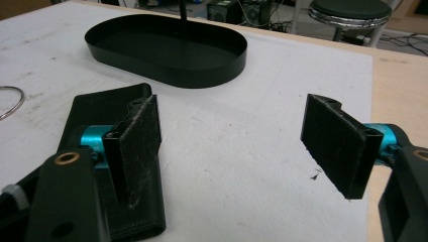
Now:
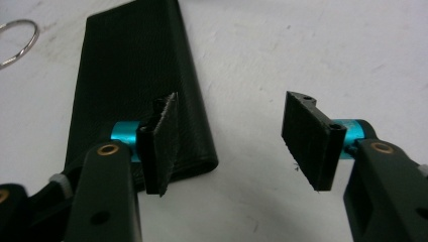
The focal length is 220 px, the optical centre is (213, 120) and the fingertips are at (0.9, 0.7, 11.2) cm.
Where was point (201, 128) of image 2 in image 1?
[156, 199]
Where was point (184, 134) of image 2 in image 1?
[142, 203]
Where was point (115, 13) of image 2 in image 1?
[100, 96]
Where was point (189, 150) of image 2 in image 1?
[145, 216]
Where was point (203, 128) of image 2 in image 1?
[157, 199]
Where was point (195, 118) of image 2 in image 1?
[152, 191]
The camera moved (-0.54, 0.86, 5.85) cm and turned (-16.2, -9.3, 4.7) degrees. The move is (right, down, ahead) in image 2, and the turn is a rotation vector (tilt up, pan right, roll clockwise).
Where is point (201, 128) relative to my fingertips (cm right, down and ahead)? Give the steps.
Match in image 1: (156, 199)
Lens distortion: small
Corrected for the turn = (156, 199) rotated by (16.2, 9.3, -4.7) degrees = (199, 135)
Disparity in y = 135 - 128 = 7 px, too small to triangulate
Depth by eye ≈ 13.1 cm
Right of the camera = (x - centre x) * depth / focal length = (201 - 213) * 13.1 / 220 = -0.7 cm
Down from the camera = (y - centre y) * depth / focal length = (128 - 120) * 13.1 / 220 = 0.5 cm
From the fingertips = (right, down, depth) - fingertips = (-0.7, 0.5, 13.1) - (0.9, 0.7, 11.2) = (-1.6, -0.2, 1.9) cm
Between the fingers? no
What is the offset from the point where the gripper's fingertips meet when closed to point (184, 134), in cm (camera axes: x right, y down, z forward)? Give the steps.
Match in image 1: (142, 203)
Lens distortion: small
Corrected for the turn = (142, 203) rotated by (16.2, 9.3, -4.7) degrees = (187, 139)
Disparity in y = 139 - 134 = 5 px, too small to triangulate
Depth by eye ≈ 12.9 cm
Right of the camera = (x - centre x) * depth / focal length = (184 - 213) * 12.9 / 220 = -1.7 cm
Down from the camera = (y - centre y) * depth / focal length = (134 - 120) * 12.9 / 220 = 0.8 cm
From the fingertips = (right, down, depth) - fingertips = (-1.7, 0.8, 12.9) - (0.9, 0.7, 11.2) = (-2.6, 0.1, 1.7) cm
Between the fingers? no
